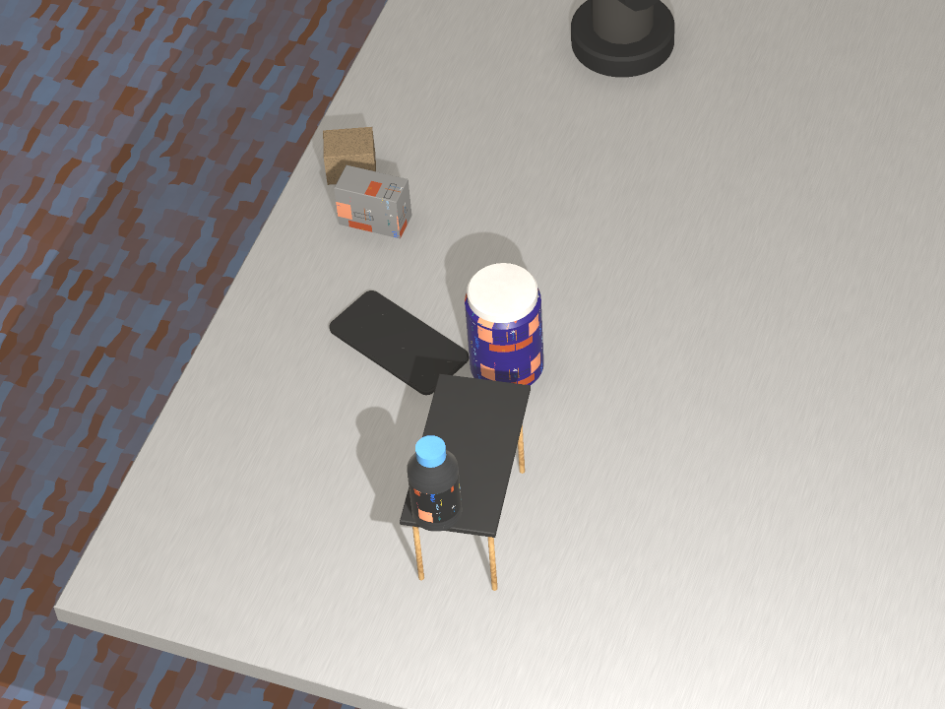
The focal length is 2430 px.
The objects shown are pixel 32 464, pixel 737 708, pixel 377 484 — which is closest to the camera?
pixel 737 708

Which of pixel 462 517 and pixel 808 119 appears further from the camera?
pixel 808 119

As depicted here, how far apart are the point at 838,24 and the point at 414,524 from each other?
1005 millimetres

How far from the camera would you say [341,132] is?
2959 mm

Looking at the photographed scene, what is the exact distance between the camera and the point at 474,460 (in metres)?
2.533

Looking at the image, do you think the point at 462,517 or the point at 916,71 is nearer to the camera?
the point at 462,517

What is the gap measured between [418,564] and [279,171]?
1.456 metres

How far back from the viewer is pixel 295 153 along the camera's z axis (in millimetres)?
3938

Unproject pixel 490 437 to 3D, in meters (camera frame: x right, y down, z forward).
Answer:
(0.019, 0.087, 2.551)

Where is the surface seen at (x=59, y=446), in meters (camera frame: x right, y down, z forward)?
(-0.608, 0.136, 3.583)

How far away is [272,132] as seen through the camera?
3.971 meters

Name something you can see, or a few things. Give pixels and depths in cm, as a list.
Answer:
- box [373, 201]: 287.3 cm
- jar [504, 324]: 266.0 cm

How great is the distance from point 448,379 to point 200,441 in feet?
1.038

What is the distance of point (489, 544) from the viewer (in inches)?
99.18

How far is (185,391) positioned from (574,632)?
55.2cm

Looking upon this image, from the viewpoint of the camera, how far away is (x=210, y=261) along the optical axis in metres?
3.799

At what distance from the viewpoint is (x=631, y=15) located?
3.016 meters

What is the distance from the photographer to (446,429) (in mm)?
2560
